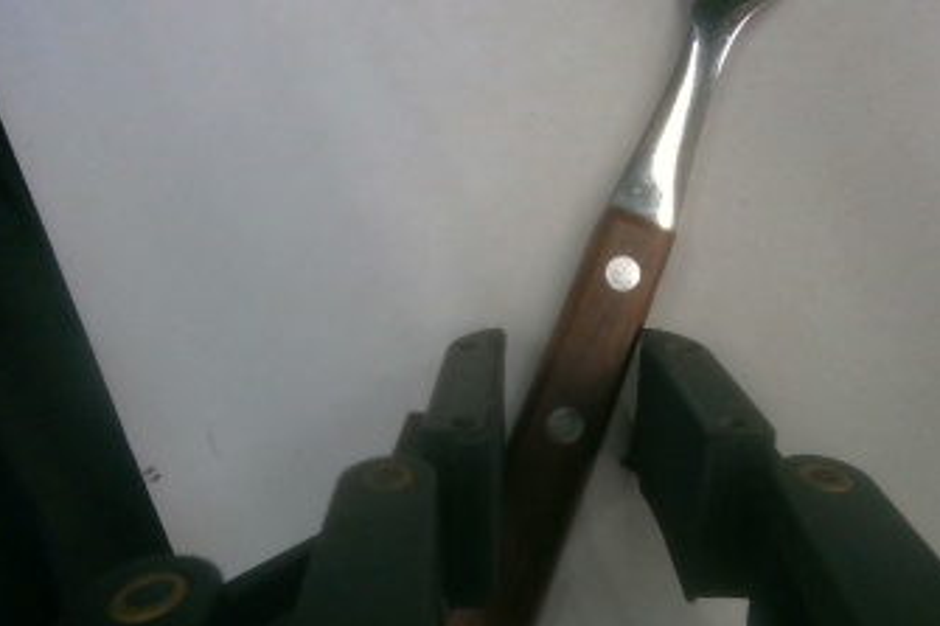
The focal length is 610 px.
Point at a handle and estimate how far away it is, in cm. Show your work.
Position in the image: (562, 422)
Endpoints: (515, 433), (591, 461)
Size in pixels = √((591 − 515)² + (461 − 433)²) = 81 px
Physical size ≈ 1.2 cm
Depth = focal length × physical size / size in pixels = 610 × 1.2 / 81 = 9.0 cm
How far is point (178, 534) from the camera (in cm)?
11.0
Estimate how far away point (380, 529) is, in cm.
5.9
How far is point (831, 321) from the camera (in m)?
0.111
